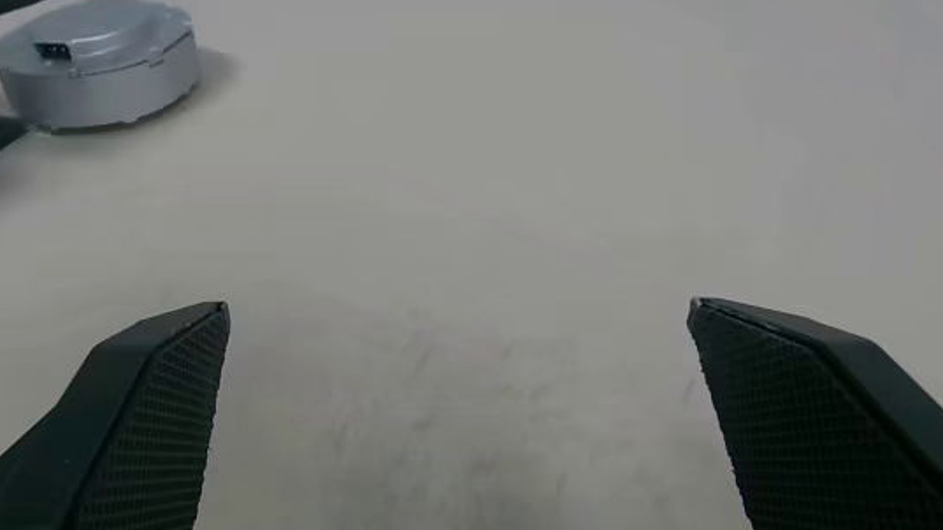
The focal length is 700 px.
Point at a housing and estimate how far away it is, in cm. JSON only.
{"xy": [97, 58], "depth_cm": 28.0}
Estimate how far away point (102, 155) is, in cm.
28.2
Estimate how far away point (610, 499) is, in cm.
15.3
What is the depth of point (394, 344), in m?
0.19
